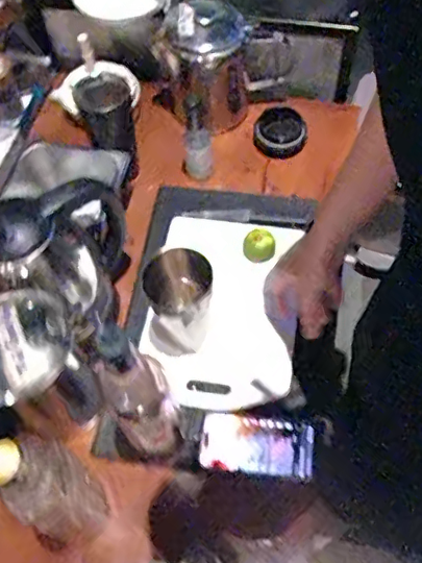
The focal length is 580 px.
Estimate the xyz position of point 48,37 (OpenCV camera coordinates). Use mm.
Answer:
(-289, -436, 1031)

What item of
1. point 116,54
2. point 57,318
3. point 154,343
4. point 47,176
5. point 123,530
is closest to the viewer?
point 57,318

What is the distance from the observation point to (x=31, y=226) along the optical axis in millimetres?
664

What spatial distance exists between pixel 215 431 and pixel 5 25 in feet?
2.39

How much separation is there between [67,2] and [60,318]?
27.39 inches

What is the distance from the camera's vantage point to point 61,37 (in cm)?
105.2

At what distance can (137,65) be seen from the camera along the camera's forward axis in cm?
102.0

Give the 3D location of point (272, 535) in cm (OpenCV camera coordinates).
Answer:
(7.4, 30.4, 71.9)

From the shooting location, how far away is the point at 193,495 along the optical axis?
72.7cm

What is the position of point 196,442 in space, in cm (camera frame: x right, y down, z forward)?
(-1.8, 20.3, 75.2)

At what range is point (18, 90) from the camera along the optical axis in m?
0.98

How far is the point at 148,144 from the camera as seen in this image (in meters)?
0.96

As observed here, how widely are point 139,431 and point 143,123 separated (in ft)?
1.75

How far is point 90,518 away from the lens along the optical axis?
0.71m

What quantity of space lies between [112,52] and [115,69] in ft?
0.10

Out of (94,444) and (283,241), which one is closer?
(94,444)

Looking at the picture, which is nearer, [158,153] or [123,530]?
[123,530]

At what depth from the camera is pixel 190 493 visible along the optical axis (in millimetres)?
728

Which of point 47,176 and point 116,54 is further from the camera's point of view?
point 116,54

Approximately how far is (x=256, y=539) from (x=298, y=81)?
711mm

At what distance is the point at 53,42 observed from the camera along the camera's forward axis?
3.402 ft

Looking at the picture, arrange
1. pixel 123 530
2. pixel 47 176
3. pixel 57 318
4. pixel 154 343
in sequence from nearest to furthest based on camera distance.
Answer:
pixel 57 318 < pixel 123 530 < pixel 154 343 < pixel 47 176

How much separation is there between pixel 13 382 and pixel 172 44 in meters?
0.58
